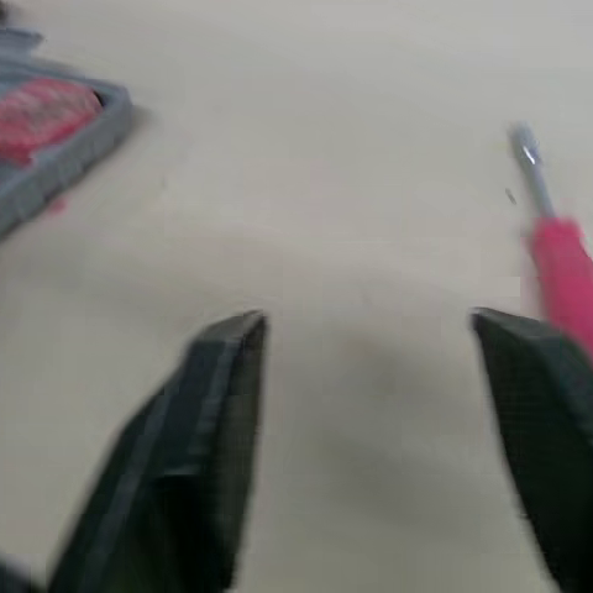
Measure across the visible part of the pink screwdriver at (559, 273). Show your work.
True size ≈ 2.2 cm
Edge pixels: (539, 282), (592, 259)
Size in pixels = √((592 − 539)² + (282 − 259)²) = 58 px
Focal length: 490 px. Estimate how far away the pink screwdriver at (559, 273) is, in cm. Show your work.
Distance from the camera = focal length × true size ÷ size in pixels = 490 × 2.2 ÷ 58 = 18.6 cm
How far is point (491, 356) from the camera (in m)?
0.091
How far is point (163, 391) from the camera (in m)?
0.068
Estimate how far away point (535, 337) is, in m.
0.075
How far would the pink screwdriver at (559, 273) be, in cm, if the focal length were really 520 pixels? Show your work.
Distance from the camera = focal length × true size ÷ size in pixels = 520 × 2.2 ÷ 58 = 19.7 cm
